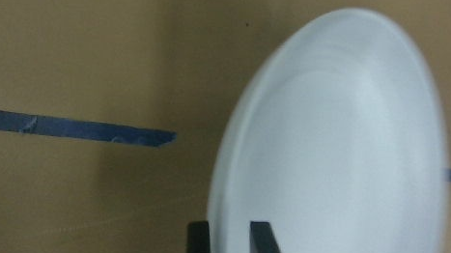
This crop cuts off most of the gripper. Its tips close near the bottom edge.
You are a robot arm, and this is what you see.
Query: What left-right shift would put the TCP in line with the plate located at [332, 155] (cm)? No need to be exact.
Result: Right by 6 cm
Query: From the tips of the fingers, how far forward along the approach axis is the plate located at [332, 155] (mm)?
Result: 80 mm
